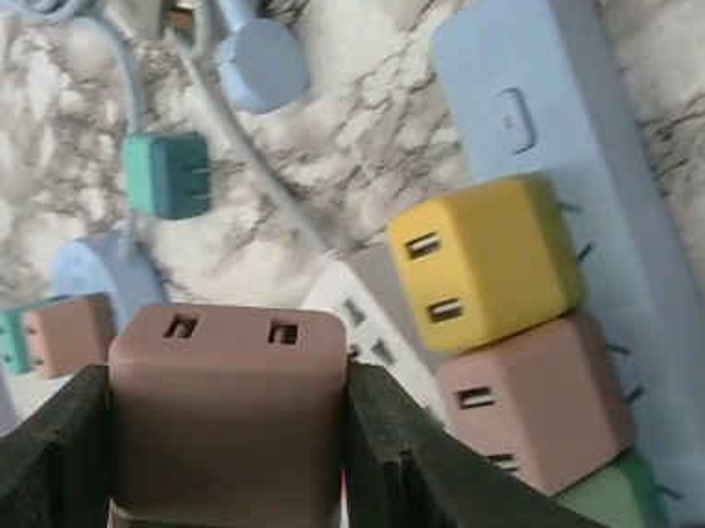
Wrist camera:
Seen from the camera, does reaching the white power strip at (355,290) from its right put the hand between the yellow charger and the white power strip at (355,290)?
A. no
B. yes
B

If a strip of tape covers one side edge of the picture far enough to hide the yellow charger but not the white power strip at (355,290), which edge is it on: left or right?
A. left
B. right
B

If the two objects were actually the same size, which would look smaller in the image, the white power strip at (355,290) or the yellow charger?
A. the white power strip
B. the yellow charger
A

Cutting a taut straight cable from the camera to each object, which object, the yellow charger or the white power strip at (355,290), gets the longer cable?
A. the yellow charger
B. the white power strip
B

Where should a robot be, left or right of the light blue power strip at (523,56), to push it away from the side edge of the picture it's nearest?
A. left
B. right
B

Of the two sideways gaps around the light blue power strip at (523,56), is the gap to the left border the smaller one?
A. yes
B. no
B

